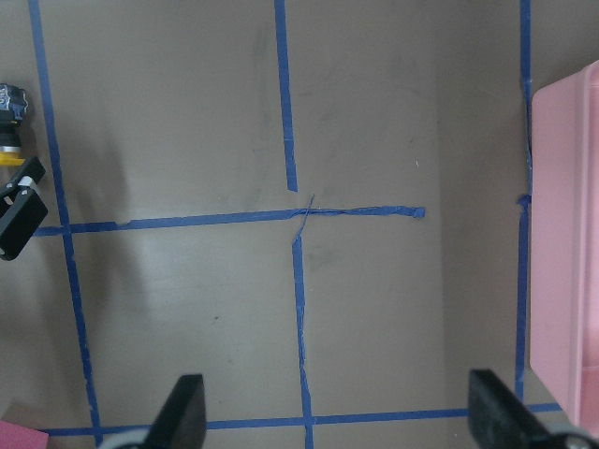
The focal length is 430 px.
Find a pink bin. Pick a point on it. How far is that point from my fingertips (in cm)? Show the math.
Where the fingertips would meet: pixel (334, 384), depth ~ 16.0 cm
Pink bin: pixel (564, 242), depth ~ 38.1 cm
Forward = object depth - fingertip depth = 38.1 - 16.0 = 22.1 cm
Right of the fingertips ~ 21.9 cm
Down from the fingertips ~ -4.1 cm
Total distance = sqrt(forward**2 + right**2 + down**2) = sqrt(22.1**2 + 21.9**2 + (-4.1)**2) = 31.4 cm
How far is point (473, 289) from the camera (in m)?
0.464
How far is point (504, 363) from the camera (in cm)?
47.6
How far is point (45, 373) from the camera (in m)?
0.493
